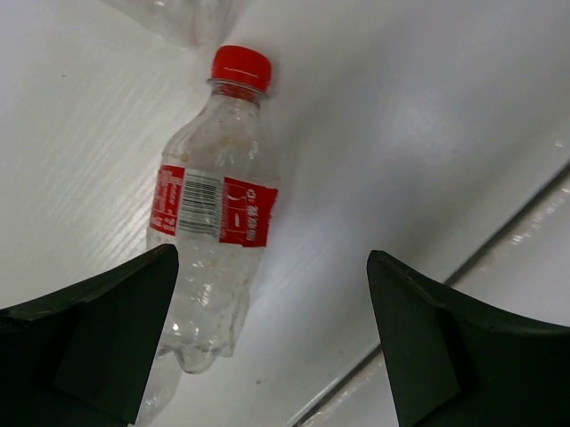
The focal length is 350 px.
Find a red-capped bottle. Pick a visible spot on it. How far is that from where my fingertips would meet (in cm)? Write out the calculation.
Where the fingertips would meet: at (270, 256), depth ≈ 14.9 cm
Red-capped bottle: at (218, 175), depth ≈ 16.0 cm
Ahead = object depth - fingertip depth = 16.0 - 14.9 = 1.1 cm
Right of the fingertips ≈ -2.4 cm
Down from the fingertips ≈ -3.5 cm
Total distance = √(ahead² + right² + down²) = √(1.1² + (-2.4)² + (-3.5)²) = 4.4 cm
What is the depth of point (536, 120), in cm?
21.3
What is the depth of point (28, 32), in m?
0.183
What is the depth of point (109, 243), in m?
0.215
